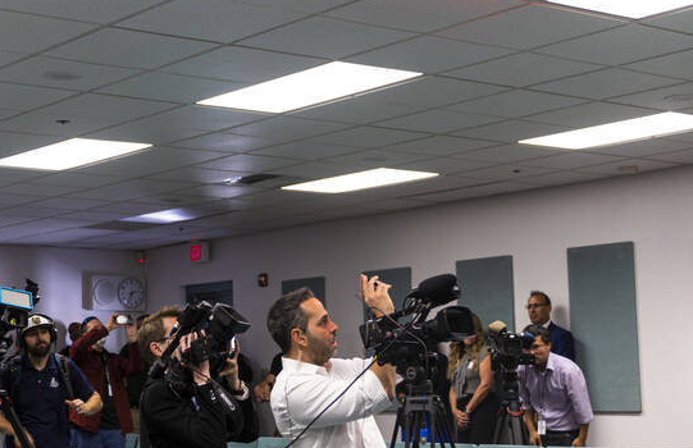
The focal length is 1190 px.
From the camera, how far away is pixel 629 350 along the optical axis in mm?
10243

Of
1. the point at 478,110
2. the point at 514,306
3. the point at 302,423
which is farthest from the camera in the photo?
the point at 514,306

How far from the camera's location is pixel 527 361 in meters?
8.89

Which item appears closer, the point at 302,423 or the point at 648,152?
the point at 302,423

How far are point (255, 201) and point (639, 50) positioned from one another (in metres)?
5.31

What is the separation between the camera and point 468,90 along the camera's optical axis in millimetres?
7036

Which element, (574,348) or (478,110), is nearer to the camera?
(478,110)

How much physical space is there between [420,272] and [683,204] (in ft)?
9.03

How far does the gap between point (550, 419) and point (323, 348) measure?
6.13 metres

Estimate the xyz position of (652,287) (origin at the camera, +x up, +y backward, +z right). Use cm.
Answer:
(-53, -1016, 252)

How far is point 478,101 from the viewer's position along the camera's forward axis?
733 centimetres

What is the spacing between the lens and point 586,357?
10.6 meters

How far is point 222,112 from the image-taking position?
7.29 meters

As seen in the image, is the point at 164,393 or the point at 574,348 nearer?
the point at 164,393

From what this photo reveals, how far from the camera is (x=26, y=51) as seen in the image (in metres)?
5.76

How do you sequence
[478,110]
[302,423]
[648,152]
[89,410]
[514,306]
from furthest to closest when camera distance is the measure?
[514,306], [648,152], [478,110], [89,410], [302,423]

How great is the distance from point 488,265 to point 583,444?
190 cm

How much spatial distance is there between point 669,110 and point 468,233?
386 cm

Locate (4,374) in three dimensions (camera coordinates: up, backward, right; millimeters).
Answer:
(-749, -5785, -1698)

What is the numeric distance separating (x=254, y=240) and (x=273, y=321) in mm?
9537

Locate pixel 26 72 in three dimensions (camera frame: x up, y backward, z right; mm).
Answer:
(797, -6131, -1677)

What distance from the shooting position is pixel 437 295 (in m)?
3.88

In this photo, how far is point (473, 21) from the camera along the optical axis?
568 centimetres
